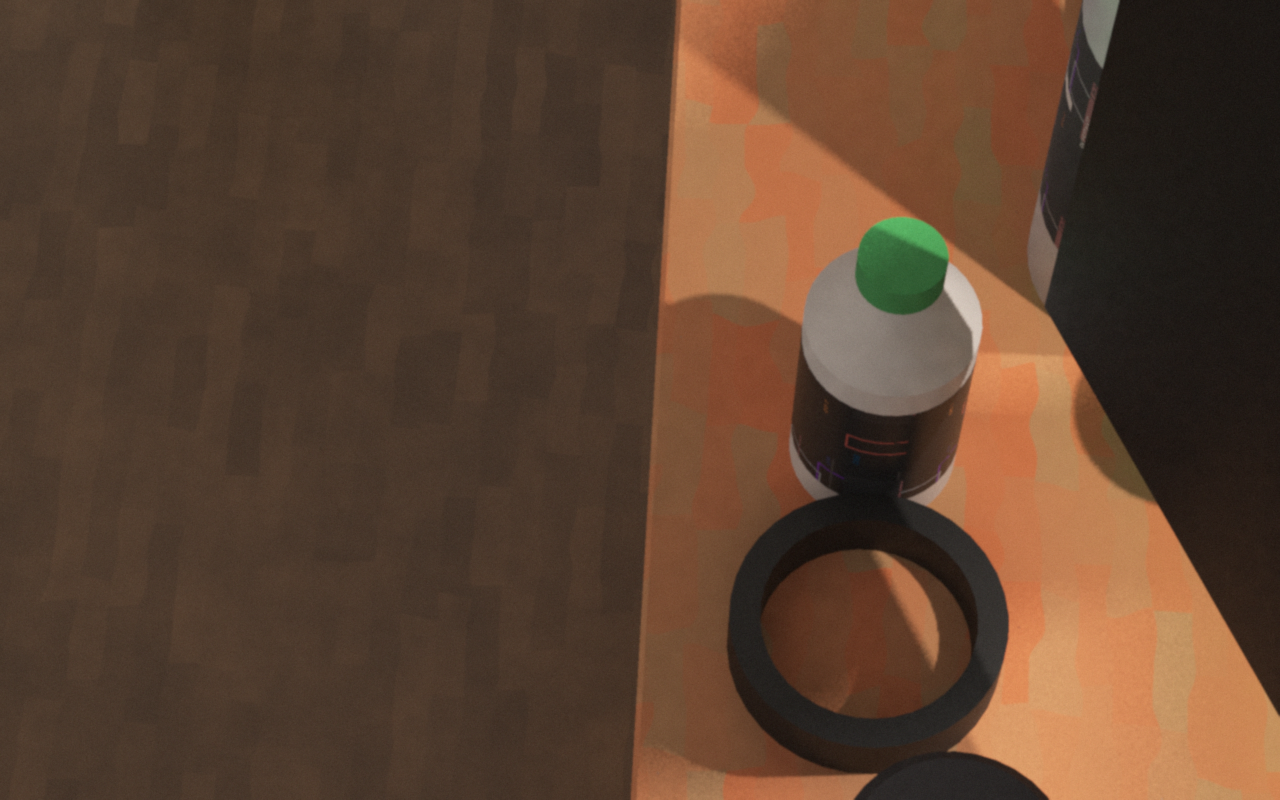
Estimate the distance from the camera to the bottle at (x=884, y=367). 104.4 centimetres
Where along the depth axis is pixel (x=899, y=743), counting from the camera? 106.4 centimetres
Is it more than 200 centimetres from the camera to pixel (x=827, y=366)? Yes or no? no
